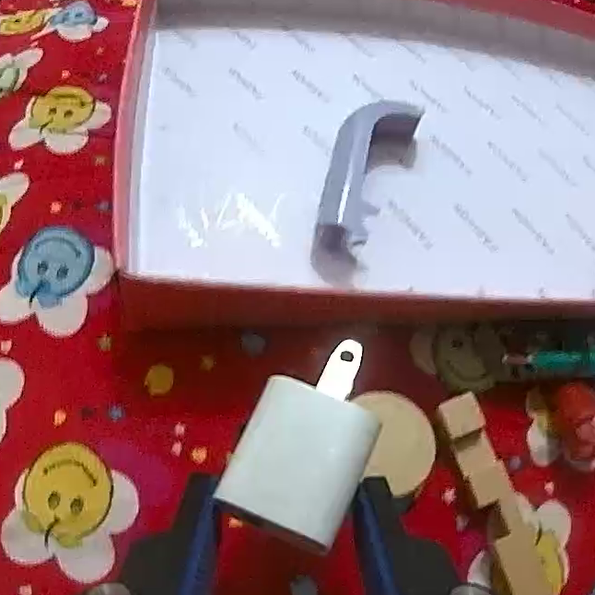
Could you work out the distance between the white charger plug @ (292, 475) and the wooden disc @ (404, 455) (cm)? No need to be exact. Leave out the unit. 5
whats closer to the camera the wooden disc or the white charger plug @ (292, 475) white charger plug
